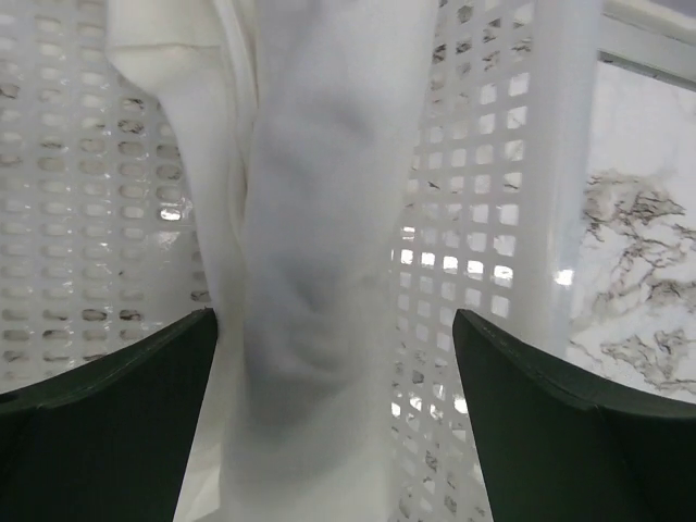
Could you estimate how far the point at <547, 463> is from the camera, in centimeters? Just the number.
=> 8
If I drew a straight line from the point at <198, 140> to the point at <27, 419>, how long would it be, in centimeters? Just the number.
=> 14
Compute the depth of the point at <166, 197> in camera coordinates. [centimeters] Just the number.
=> 19
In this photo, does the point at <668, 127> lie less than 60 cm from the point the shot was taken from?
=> Yes
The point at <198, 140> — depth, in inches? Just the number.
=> 7
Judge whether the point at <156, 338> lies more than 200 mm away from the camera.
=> No
